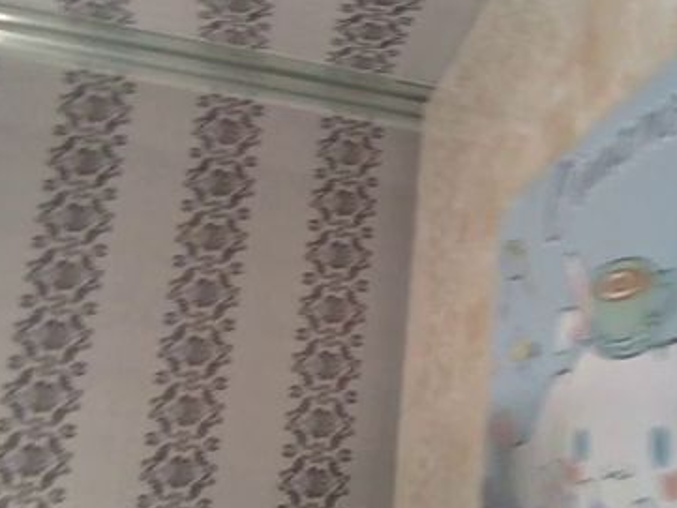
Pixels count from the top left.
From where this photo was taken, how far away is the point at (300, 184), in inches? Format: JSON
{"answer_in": 32.1}

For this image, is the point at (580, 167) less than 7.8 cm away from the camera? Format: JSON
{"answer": false}

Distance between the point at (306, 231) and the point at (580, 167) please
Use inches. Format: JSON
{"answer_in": 24.3}

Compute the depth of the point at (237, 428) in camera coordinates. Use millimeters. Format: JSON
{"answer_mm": 738}

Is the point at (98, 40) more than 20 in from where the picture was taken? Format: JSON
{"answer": true}

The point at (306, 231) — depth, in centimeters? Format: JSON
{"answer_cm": 80.3}

